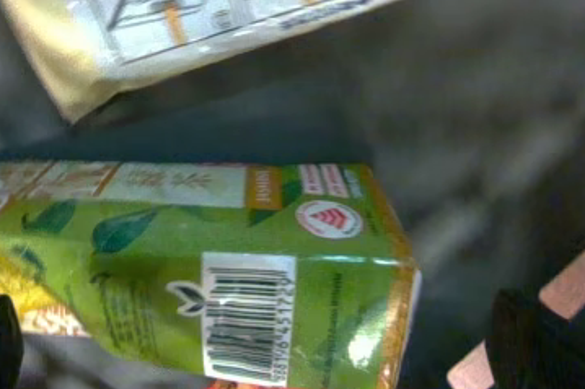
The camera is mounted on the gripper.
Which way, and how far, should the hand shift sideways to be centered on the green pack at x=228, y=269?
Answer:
Left 0.5 cm.
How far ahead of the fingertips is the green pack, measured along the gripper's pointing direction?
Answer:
1.4 cm.
